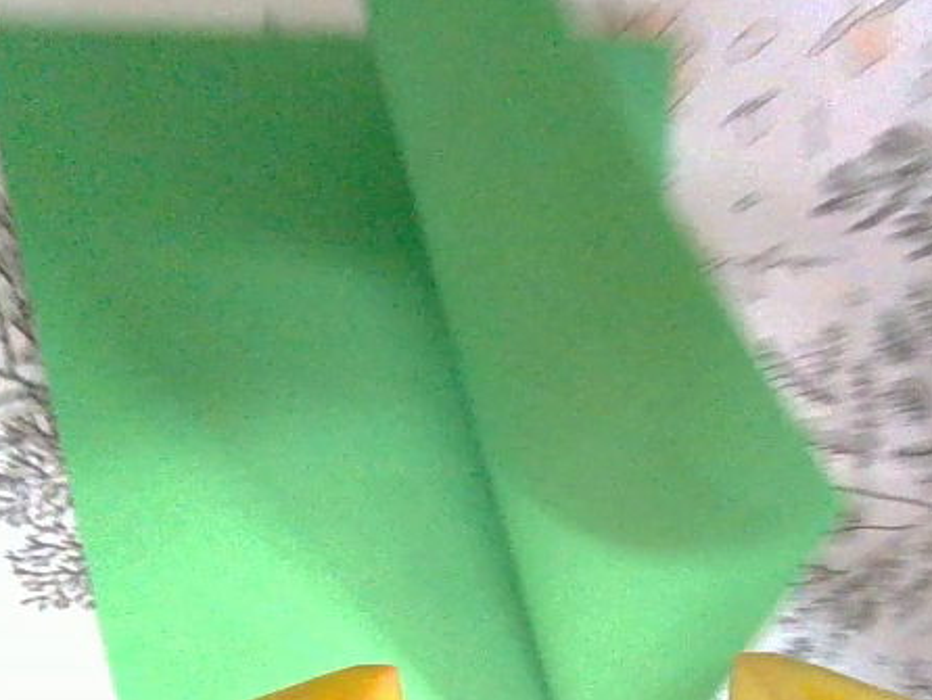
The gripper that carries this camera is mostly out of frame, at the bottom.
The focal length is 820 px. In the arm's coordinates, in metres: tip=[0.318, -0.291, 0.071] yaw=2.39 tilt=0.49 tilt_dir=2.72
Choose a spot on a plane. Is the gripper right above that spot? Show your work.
Plane: pixel (400, 379)
Spot straight below the gripper: (421, 518)
Offset right in the image ≈ -0.002 m
Offset up in the image ≈ 0.026 m
Image right, in the arm's axes = (cos(yaw), sin(yaw)) = (cos(2.39), sin(2.39)) = (-0.731, 0.683)
Image up, in the arm's axes = (-sin(yaw), cos(yaw)) = (-0.683, -0.731)
Move = offset right * image right + offset up * image up = -0.002 * (-0.731, 0.683) + 0.026 * (-0.683, -0.731) = (-0.016, -0.020) m
Goal = tip + move = (0.318, -0.291) + (-0.016, -0.020) = (0.302, -0.311) m
Distance to move = sqrt((-0.016)^2 + (-0.020)^2) = 0.026 m
Lined up (within 0.02 m)? 0.026 >= 0.02, so no
